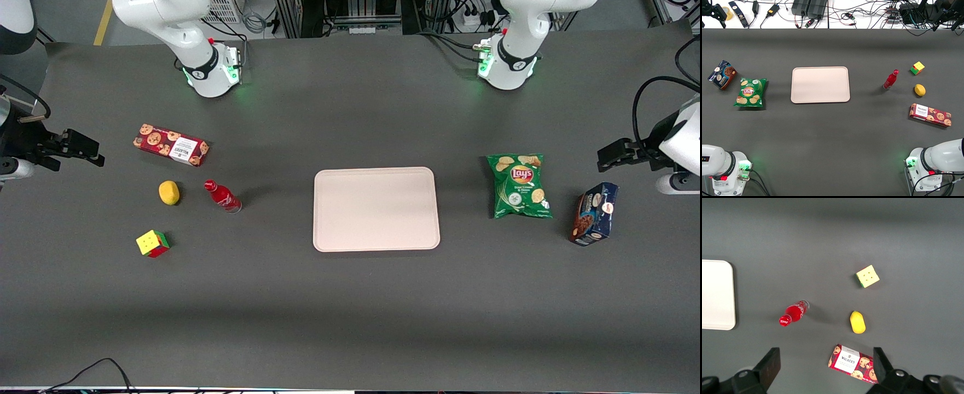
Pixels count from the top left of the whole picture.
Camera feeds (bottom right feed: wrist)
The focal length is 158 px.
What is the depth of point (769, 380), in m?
0.117
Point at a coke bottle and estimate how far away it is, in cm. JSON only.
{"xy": [793, 314], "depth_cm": 46.6}
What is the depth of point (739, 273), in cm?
58.9
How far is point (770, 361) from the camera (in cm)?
12.0
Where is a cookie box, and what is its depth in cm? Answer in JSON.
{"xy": [854, 362], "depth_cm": 58.0}
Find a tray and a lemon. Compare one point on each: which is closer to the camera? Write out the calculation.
Tray: pixel (727, 321), depth ≈ 61.3 cm
Lemon: pixel (857, 322), depth ≈ 55.3 cm
Comparison: 55.3 < 61.3
Answer: lemon
